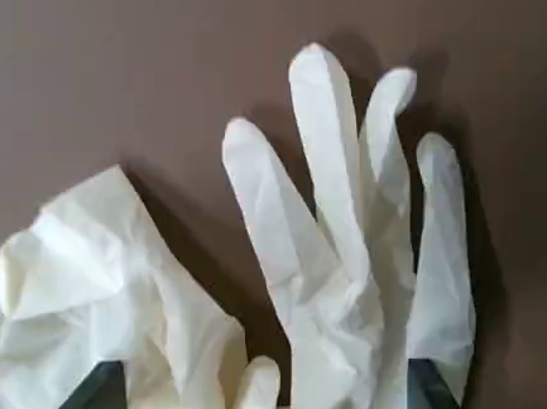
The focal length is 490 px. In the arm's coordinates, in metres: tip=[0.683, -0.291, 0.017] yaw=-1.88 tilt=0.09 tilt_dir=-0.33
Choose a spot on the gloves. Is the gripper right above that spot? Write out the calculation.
Gloves: pixel (308, 320)
Where the gripper would land: (270, 365)
Offset right in the picture ≈ 0.012 m
Offset up in the picture ≈ 0.018 m
Picture right, in the arm's axes = (cos(yaw), sin(yaw)) = (cos(-1.88), sin(-1.88)) = (-0.304, -0.953)
Picture up, in the arm's axes = (-sin(yaw), cos(yaw)) = (0.953, -0.304)
Move = offset right * picture right + offset up * picture up = 0.012 * (-0.304, -0.953) + 0.018 * (0.953, -0.304) = (0.014, -0.017) m
Goal = tip + move = (0.683, -0.291) + (0.014, -0.017) = (0.697, -0.308) m
Length of the move = sqrt(0.014^2 + (-0.017)^2) = 0.022 m
Lined up (within 0.02 m)? 0.022 >= 0.02, so no
